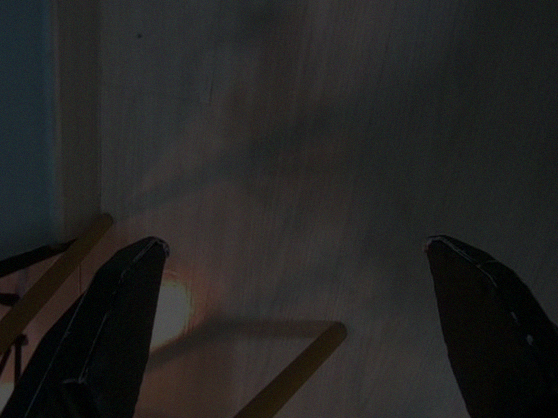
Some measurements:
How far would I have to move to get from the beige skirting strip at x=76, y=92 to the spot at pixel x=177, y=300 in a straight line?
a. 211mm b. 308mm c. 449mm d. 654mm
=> b
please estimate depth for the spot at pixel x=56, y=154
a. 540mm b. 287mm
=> a
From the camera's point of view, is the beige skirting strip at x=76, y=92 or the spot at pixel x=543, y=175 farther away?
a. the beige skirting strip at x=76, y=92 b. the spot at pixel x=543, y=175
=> a
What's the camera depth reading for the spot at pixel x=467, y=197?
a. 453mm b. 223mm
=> a
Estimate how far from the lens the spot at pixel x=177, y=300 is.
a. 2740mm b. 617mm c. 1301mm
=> b
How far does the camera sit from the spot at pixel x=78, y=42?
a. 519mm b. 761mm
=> a
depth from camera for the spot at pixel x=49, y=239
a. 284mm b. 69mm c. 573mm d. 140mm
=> c
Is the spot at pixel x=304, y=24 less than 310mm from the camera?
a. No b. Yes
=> a
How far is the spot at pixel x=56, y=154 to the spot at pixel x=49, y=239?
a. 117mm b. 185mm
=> a
